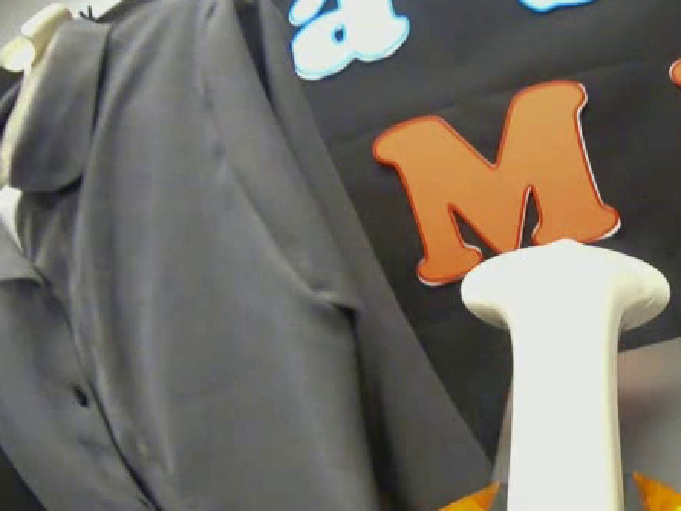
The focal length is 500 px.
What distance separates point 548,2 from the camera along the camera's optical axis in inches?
31.19

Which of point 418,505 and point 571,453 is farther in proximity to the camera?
point 418,505

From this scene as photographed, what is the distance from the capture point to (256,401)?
255 mm

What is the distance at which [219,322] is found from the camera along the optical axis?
26.3 centimetres

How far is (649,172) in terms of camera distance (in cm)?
78.8

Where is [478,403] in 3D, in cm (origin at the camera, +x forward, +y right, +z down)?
(99.0, 27.4, 35.8)

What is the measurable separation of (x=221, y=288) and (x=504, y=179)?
0.742 m

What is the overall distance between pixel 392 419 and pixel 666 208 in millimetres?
801

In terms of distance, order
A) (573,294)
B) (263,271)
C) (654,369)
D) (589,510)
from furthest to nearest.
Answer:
(654,369), (263,271), (573,294), (589,510)

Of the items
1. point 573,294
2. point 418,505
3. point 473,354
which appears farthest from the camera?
point 473,354

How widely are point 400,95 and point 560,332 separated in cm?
85.7

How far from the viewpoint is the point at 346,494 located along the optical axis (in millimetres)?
231

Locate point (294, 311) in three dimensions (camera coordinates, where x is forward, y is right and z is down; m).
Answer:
(0.233, -0.022, 0.028)

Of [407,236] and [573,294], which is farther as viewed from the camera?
[407,236]

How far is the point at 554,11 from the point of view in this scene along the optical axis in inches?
31.18

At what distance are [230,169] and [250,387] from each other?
0.410 feet

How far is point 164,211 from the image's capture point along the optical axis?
11.00 inches

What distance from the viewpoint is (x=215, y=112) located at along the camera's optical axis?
0.263 meters

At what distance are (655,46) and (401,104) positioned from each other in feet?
1.655

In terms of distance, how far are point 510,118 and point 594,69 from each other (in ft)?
0.636

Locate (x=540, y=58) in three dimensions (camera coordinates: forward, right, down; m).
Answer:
(0.820, 0.336, -0.429)

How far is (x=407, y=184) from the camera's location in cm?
94.7

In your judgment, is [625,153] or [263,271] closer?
[263,271]
